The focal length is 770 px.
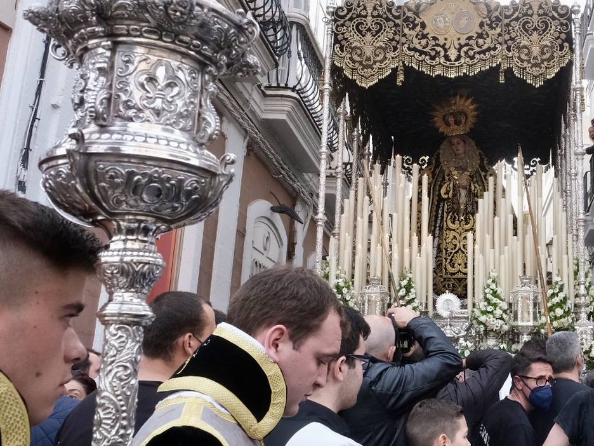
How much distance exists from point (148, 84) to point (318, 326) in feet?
2.46

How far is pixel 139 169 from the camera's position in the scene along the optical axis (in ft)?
4.53

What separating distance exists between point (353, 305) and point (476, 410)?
9.26ft

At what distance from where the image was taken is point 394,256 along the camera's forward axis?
268 inches

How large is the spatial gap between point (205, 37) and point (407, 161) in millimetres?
7523

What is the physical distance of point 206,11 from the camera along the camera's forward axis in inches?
57.5

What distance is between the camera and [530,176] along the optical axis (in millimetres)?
7896

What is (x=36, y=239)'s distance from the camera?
1.22m

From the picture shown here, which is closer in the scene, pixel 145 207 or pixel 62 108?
pixel 145 207

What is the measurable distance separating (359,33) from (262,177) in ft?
9.16

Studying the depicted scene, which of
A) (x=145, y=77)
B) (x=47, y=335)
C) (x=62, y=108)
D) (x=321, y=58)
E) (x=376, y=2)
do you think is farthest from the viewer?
(x=321, y=58)

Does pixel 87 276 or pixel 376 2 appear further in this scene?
pixel 376 2

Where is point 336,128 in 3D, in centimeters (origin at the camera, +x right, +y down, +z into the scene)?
(55, -130, 1070)

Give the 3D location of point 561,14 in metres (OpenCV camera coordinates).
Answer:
(2.46, -1.94, 7.14)

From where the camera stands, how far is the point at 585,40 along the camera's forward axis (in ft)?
49.8

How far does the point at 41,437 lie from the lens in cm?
240

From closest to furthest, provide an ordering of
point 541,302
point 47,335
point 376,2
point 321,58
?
point 47,335 → point 541,302 → point 376,2 → point 321,58

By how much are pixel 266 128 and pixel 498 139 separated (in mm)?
2783

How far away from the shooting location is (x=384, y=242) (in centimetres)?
677

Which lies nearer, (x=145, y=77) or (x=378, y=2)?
(x=145, y=77)

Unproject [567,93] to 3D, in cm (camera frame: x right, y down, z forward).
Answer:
(260, -125, 734)

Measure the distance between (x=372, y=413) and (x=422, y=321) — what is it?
2.01 feet

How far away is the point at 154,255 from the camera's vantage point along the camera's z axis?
1.46 metres
